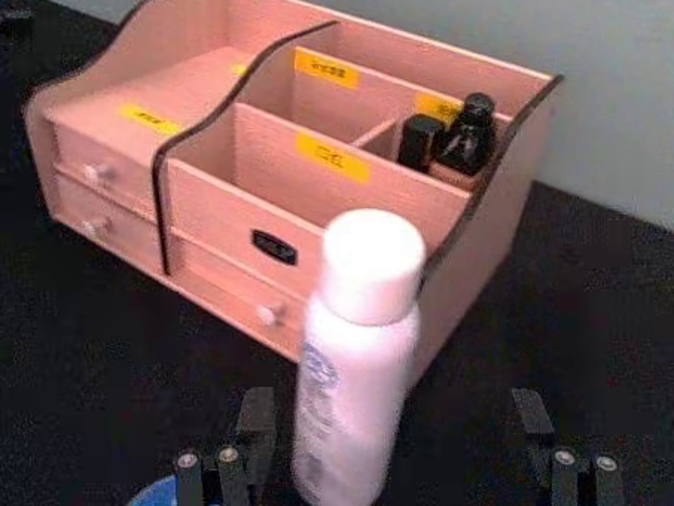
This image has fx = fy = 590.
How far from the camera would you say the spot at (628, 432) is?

0.321 m

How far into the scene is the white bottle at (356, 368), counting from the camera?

0.208 m

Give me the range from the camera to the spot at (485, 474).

0.296 m

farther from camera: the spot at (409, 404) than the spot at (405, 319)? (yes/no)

yes

